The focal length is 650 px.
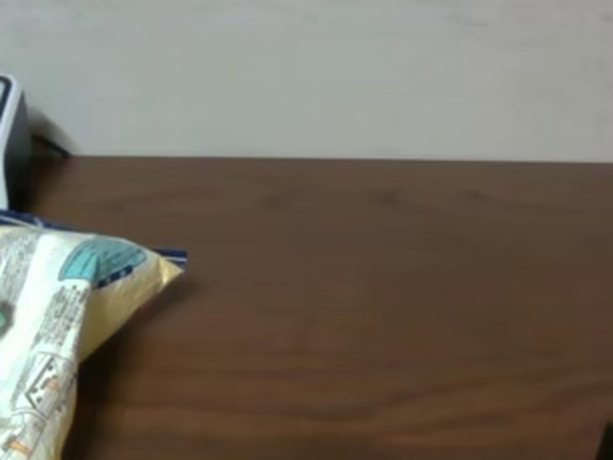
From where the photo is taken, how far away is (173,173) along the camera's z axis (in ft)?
1.88

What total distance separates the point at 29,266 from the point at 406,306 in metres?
0.23

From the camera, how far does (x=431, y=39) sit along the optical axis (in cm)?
56.2

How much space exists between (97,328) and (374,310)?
0.557ft

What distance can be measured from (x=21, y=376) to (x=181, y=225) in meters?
0.23

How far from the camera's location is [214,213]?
1.674ft

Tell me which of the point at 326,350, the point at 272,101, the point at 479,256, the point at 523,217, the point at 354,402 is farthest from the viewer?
the point at 272,101

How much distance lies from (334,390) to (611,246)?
25.8 cm

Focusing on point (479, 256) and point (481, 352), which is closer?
point (481, 352)

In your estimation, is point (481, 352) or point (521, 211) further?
point (521, 211)

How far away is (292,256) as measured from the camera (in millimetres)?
459

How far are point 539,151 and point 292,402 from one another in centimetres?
38.8

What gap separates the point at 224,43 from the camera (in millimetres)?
558

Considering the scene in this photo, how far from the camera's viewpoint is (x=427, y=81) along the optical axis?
57.9 cm

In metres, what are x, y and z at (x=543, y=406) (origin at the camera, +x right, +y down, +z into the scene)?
(0.120, 0.090, 0.339)

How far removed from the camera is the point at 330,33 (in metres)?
0.56

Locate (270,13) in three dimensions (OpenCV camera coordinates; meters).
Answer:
(-0.031, -0.180, 0.548)

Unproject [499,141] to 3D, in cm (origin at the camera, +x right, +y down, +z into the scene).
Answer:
(17.2, -7.9, 60.8)

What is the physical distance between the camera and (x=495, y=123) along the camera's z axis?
0.60 metres

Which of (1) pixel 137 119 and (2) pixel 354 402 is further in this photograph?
(1) pixel 137 119

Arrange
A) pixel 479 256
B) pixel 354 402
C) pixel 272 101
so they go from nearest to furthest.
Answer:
pixel 354 402 < pixel 479 256 < pixel 272 101

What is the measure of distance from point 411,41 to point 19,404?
1.422 feet

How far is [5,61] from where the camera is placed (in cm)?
55.9
